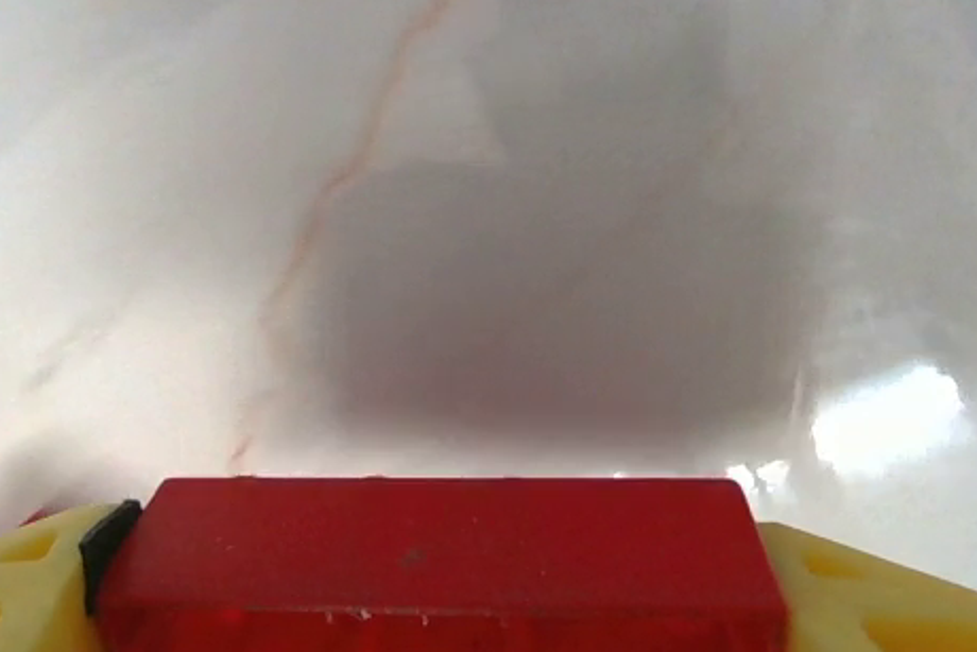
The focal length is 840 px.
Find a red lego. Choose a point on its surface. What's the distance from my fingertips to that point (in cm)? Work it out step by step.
Where the fingertips would meet: pixel (434, 564), depth ≈ 9.4 cm
Red lego: pixel (372, 625), depth ≈ 7.4 cm
Ahead = object depth - fingertip depth = 7.4 - 9.4 = -2.0 cm
Right of the fingertips ≈ -0.6 cm
Down from the fingertips ≈ -0.2 cm
Distance = √(ahead² + right² + down²) = √((-2.0)² + (-0.6)² + (-0.2)²) = 2.1 cm
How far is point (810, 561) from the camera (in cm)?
8.0
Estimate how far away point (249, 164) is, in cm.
11.7
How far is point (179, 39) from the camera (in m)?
0.114
